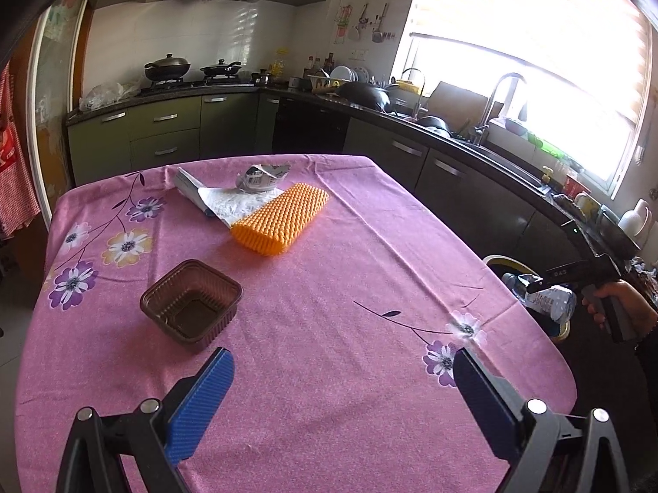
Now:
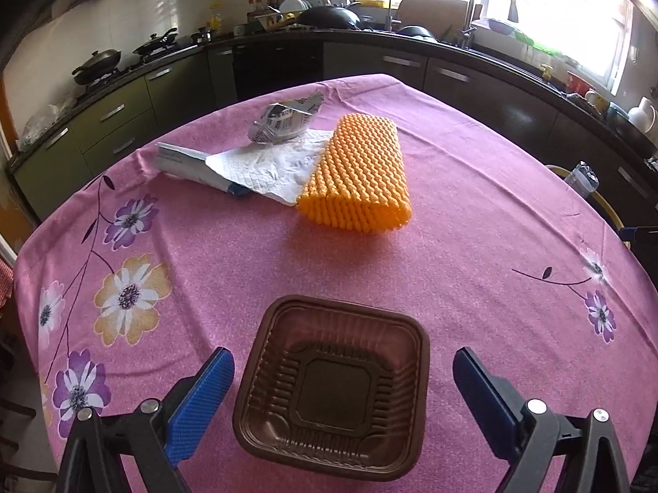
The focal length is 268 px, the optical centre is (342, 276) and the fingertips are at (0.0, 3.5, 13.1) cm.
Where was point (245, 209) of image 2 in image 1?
[208, 224]
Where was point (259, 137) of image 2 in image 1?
[241, 185]
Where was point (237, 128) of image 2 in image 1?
[232, 175]
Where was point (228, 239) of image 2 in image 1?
[191, 236]
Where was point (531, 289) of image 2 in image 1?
[362, 317]
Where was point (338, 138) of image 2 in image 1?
[280, 197]
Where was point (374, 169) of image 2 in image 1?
[282, 219]
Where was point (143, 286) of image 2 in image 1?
[138, 244]
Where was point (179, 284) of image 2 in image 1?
[156, 249]
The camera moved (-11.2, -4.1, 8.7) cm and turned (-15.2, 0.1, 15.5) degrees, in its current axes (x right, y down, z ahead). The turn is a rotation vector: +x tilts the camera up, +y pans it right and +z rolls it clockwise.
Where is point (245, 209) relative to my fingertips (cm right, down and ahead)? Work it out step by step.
Same point in image 1: (208, 224)
Lens distortion: too large to triangulate
Depth ≈ 18.2 cm
Right of the camera ≈ -7.1 cm
Down from the camera ≈ -5.0 cm
Offset = (right, down, depth) − fingertips = (-7.1, -5.0, 18.2) − (0.0, 3.5, 13.1) = (-7.1, -8.5, 5.1) cm
Between the fingers? no
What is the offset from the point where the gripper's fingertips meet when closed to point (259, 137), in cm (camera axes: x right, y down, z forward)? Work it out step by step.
Same point in image 1: (241, 185)
Lens distortion: too large to triangulate
Depth ≈ 23.1 cm
Right of the camera ≈ -8.3 cm
Down from the camera ≈ -13.9 cm
Offset = (right, down, depth) − fingertips = (-8.3, -13.9, 23.1) − (0.0, 3.5, 13.1) = (-8.3, -17.4, 10.0) cm
Between the fingers? no
